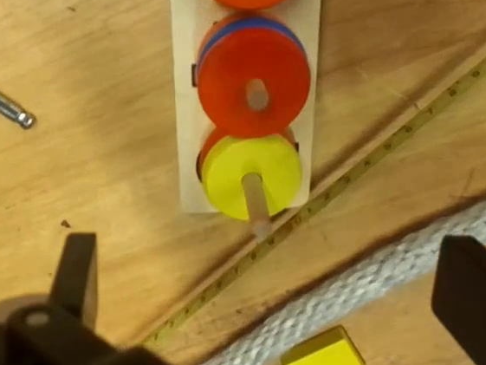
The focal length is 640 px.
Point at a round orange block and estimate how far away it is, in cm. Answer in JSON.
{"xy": [254, 84], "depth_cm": 20.4}
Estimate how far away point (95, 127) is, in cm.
26.8
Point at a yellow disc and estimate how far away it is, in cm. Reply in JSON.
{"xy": [234, 181], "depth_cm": 23.1}
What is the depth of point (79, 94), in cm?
26.3
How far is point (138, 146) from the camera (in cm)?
27.0
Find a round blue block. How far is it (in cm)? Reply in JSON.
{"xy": [254, 22], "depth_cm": 20.9}
